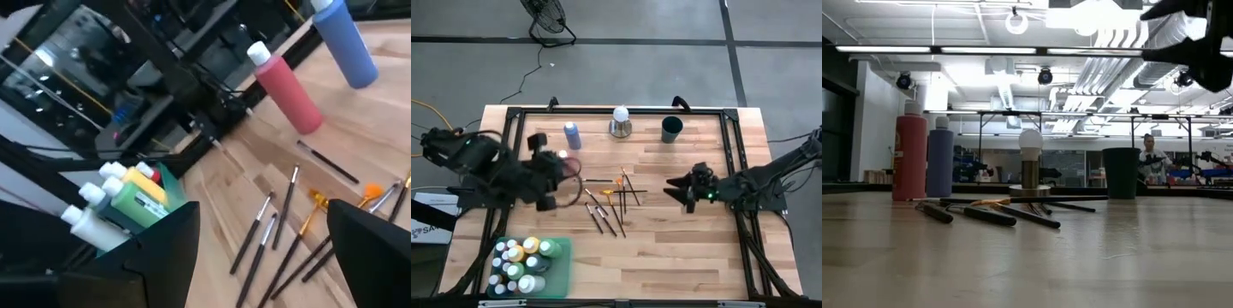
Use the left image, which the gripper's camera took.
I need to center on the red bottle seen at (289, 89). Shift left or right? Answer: right
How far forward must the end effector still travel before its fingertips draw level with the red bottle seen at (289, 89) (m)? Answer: 0.354
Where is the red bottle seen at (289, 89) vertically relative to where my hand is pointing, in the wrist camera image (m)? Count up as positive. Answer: 0.002
